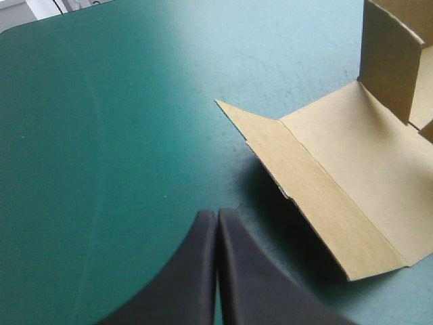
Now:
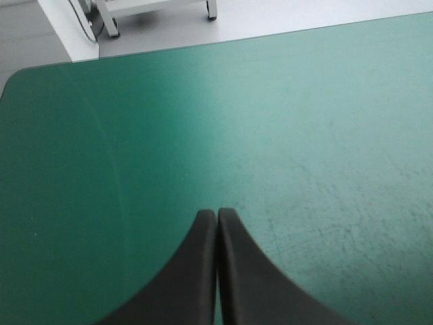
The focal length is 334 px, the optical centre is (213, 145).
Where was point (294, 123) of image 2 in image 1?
[244, 29]
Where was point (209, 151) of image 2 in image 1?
[171, 59]
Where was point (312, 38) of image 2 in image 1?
out of view
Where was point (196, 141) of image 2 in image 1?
[160, 54]
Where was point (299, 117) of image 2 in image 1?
[248, 24]
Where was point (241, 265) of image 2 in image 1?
on the gripper
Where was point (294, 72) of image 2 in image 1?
out of view
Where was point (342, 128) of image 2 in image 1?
[285, 25]
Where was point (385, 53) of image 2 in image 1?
out of view
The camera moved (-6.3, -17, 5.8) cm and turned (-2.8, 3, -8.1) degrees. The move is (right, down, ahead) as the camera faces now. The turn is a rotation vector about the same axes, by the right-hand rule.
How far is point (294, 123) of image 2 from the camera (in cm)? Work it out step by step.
In image 1: (244, 29)
Lens distortion: small
Corrected for the turn = (244, 29) rotated by (2.8, -3, 8.1) degrees = (244, 15)
Disparity in y = 15 - 123 = -108 px
Pixels from centre = 15 - 145 = -130 px
Depth = (focal length × move down - pixels from centre × move ahead) / disparity = (334 × (-17) - (-130) × 5.8) / (-108) = (-5678 - (-754)) / (-108) = -4924 / (-108) = 45.6 cm
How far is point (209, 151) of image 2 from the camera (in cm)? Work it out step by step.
In image 1: (171, 59)
Lens distortion: small
Corrected for the turn = (171, 59) rotated by (2.8, -3, 8.1) degrees = (166, 34)
Disparity in y = 34 - 151 = -117 px
Pixels from centre = 34 - 145 = -111 px
Depth = (focal length × move down - pixels from centre × move ahead) / disparity = (334 × (-17) - (-111) × 5.8) / (-117) = (-5678 - (-643.8)) / (-117) = -5034.2 / (-117) = 43.0 cm
